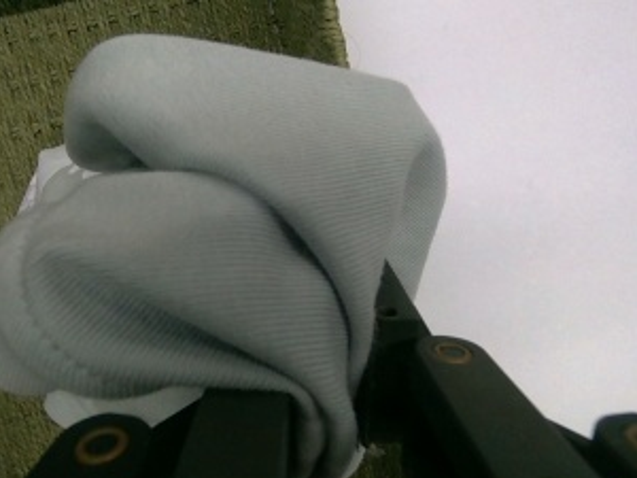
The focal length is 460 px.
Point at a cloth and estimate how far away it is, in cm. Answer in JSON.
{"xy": [181, 275], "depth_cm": 6.9}
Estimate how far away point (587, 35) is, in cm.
31.7
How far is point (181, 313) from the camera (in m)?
0.07
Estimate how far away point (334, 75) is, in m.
0.08
